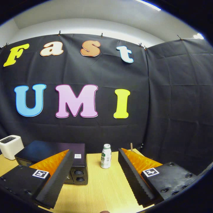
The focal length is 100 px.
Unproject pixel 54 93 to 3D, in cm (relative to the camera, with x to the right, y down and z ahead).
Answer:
(-43.4, -13.1, 71.9)

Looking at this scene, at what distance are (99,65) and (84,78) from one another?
0.23 m

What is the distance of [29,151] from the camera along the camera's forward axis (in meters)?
0.28

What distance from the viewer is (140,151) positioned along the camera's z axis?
1.05 m

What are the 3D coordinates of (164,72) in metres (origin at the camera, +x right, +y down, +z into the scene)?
(0.661, -0.444, 0.893)

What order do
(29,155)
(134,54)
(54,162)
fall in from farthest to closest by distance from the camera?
(134,54), (29,155), (54,162)

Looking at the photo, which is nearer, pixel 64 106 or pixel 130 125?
pixel 64 106

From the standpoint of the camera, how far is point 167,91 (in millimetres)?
872

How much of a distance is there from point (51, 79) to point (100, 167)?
0.86m

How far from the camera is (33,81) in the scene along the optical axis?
649 millimetres

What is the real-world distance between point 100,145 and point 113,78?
29.51 inches

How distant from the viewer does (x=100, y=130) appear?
846mm

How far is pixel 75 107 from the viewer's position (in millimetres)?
775

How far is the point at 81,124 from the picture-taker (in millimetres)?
789

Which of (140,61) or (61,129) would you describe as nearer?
(61,129)

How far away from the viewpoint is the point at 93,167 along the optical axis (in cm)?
48.4

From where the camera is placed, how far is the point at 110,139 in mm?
882

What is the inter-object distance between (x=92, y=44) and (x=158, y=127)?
4.162 feet

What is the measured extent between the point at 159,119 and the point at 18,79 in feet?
4.92

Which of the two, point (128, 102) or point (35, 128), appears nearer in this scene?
point (35, 128)

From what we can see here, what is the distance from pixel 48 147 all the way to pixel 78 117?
16.95 inches

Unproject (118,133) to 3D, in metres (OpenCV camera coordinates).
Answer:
(0.125, 0.302, 0.914)

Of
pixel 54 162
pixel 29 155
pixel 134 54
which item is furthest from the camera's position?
pixel 134 54
